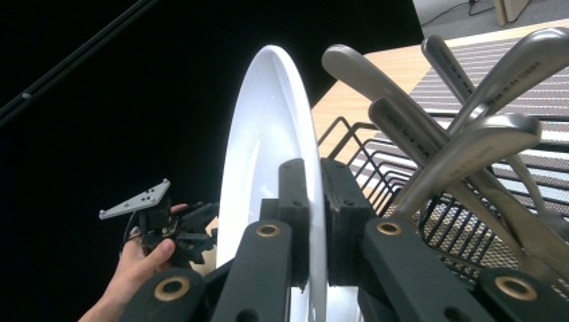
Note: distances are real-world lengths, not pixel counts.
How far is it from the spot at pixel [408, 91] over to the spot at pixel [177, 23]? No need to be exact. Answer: around 102 centimeters
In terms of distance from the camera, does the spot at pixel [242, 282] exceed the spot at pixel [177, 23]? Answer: no
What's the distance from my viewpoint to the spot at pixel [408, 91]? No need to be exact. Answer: around 48 centimeters
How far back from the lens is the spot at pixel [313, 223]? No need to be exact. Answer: around 8 centimeters
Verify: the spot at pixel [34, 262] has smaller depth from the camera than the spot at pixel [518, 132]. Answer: no
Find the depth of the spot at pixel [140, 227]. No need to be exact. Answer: around 37 centimeters
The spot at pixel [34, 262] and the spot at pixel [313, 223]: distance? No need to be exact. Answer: around 136 centimeters
